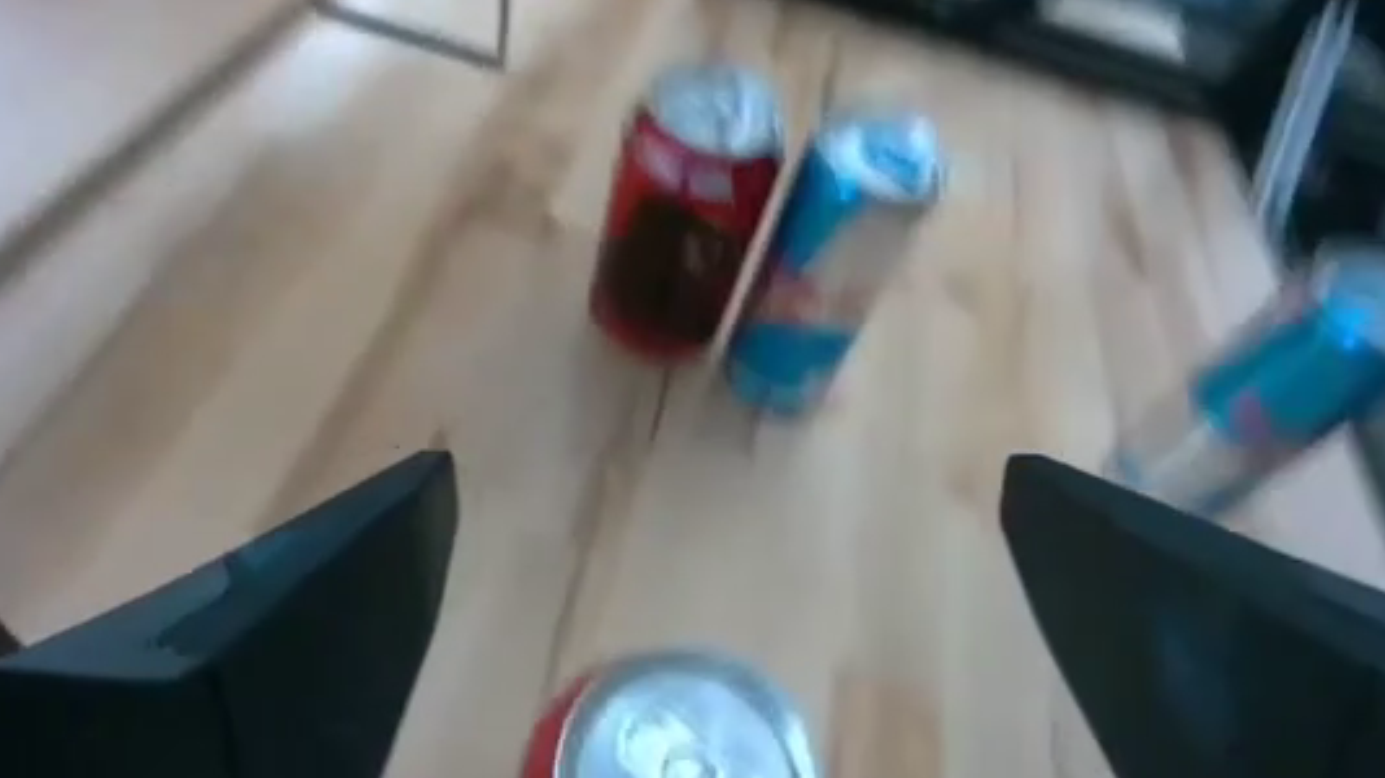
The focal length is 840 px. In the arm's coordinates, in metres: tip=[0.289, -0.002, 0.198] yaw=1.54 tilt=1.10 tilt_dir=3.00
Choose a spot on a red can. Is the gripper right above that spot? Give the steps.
Red can: at (667, 745)
Where the gripper would land: (619, 712)
Error right in the picture ≈ 0.009 m
Error up in the picture ≈ -0.006 m
Picture right, in the arm's axes = (cos(yaw), sin(yaw)) = (cos(1.54), sin(1.54)) = (0.031, 1.000)
Picture up, in the arm's axes = (-sin(yaw), cos(yaw)) = (-1.000, 0.031)
Move = error right · picture right + error up · picture up = 0.009 · (0.031, 1.000) + (-0.006) · (-1.000, 0.031) = (0.006, 0.009) m
Goal = tip + move = (0.289, -0.002) + (0.006, 0.009) = (0.295, 0.007) m
Length of the move = √(0.006² + 0.009²) = 0.011 m
Lined up (within 0.02 m)? 0.011 < 0.02, so yes
